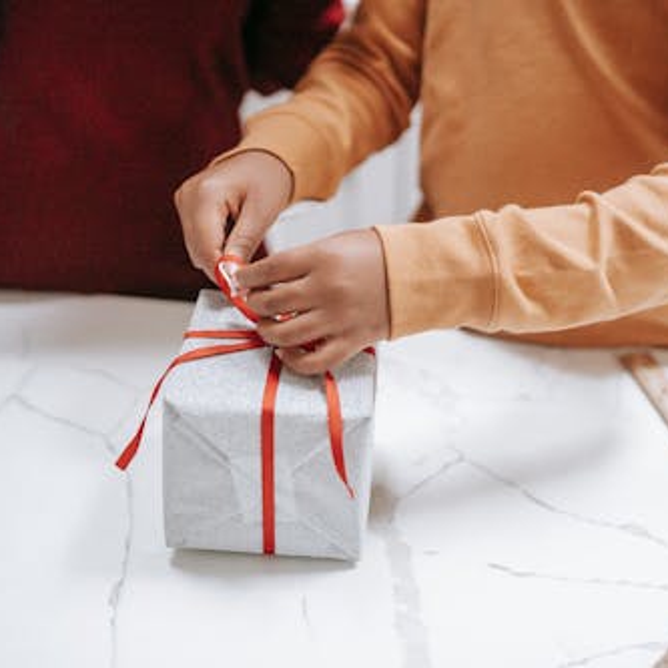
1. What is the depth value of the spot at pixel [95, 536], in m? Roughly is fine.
0.79 m
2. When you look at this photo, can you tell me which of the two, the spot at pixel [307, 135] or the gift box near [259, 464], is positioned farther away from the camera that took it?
the spot at pixel [307, 135]
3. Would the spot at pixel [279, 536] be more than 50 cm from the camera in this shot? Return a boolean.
true
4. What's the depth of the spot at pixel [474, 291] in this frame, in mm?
770 mm
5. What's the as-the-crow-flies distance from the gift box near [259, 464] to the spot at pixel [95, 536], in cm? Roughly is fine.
12 cm
